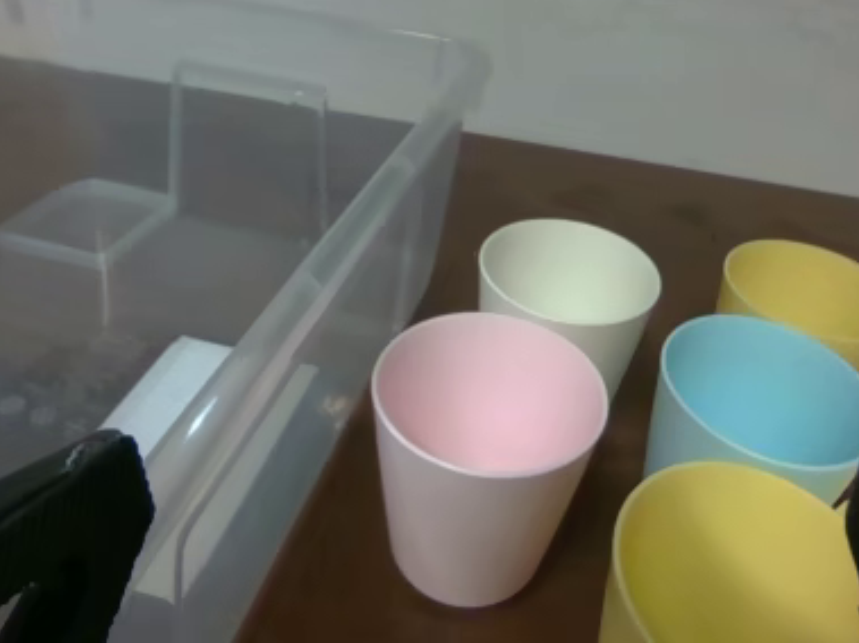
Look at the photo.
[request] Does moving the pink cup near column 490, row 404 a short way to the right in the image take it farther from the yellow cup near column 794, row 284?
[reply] No
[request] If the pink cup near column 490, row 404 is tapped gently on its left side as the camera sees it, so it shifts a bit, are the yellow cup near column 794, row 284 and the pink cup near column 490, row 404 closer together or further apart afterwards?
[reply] Closer together
